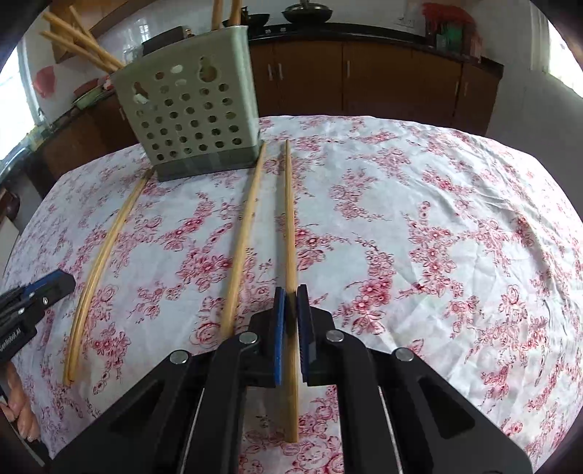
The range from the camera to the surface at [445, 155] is 8.9 in.
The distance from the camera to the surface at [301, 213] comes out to 6.9 in.
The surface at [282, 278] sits 5.5 in from the camera.
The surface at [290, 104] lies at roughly 46.5 in from the camera.
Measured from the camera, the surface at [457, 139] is 10.1 in away.
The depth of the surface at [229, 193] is 7.8 in.
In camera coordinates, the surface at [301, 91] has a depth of 43.9 in.
